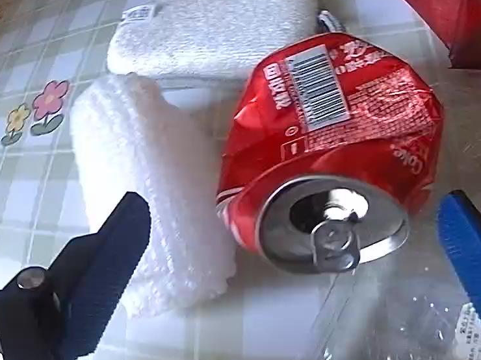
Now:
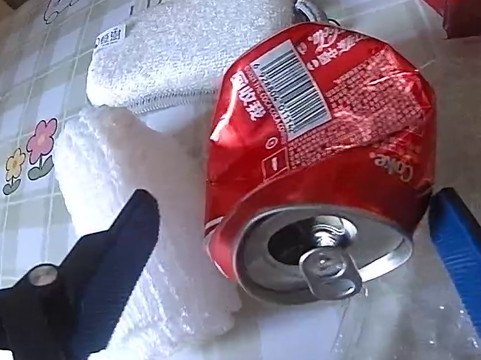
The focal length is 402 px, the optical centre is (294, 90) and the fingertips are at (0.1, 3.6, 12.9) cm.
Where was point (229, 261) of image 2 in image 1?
[250, 222]
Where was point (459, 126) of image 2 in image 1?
[452, 144]
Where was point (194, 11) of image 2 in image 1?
[224, 5]
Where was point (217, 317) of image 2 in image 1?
[215, 279]
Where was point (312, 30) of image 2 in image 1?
[344, 40]
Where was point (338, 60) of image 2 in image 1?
[363, 70]
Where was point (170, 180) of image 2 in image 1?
[187, 153]
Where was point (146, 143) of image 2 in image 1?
[167, 115]
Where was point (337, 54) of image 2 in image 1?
[363, 64]
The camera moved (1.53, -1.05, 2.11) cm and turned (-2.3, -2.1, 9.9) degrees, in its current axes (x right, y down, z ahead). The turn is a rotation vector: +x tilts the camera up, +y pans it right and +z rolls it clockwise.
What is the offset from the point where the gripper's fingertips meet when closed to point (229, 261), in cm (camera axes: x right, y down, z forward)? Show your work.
In image 1: (250, 222)
Lens distortion: noticeable, but triangulation still works here
Without the rotation = (250, 222) rotated by (2.3, 2.1, -9.9) degrees = (287, 208)
Disparity in x = 287 - 229 = 58 px
Pixels from centre = 287 - 294 = -7 px
Depth = (focal length * move right - pixels from centre * move ahead) / disparity = (402 * 1.53 - (-7) * 2.11) / 58 = (615.06 - (-14.77)) / 58 = 629.83 / 58 = 10.9 cm
Right of the camera ~ -1.9 cm
Down from the camera ~ 5.0 cm
From the fingertips = (right, down, depth) - fingertips = (-1.9, 5.0, 10.9) - (0.1, 3.6, 12.9) = (-2.0, 1.4, -2.0) cm
Between the fingers? maybe
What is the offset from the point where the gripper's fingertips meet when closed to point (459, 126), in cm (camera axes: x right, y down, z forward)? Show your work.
In image 1: (452, 144)
Lens distortion: noticeable, but triangulation still works here
Without the rotation = (452, 144) rotated by (2.3, 2.1, -9.9) degrees = (474, 99)
Disparity in y = 99 - 126 = -27 px
Pixels from centre = 99 - 90 = 9 px
Depth = (focal length * move down - pixels from centre * move ahead) / disparity = (402 * (-1.05) - 9 * 2.11) / (-27) = (-422.1 - 18.99) / (-27) = -441.09 / (-27) = 16.3 cm
Right of the camera ~ 7.2 cm
Down from the camera ~ 1.6 cm
From the fingertips = (right, down, depth) - fingertips = (7.2, 1.6, 16.3) - (0.1, 3.6, 12.9) = (7.1, -2.0, 3.4) cm
Between the fingers? no
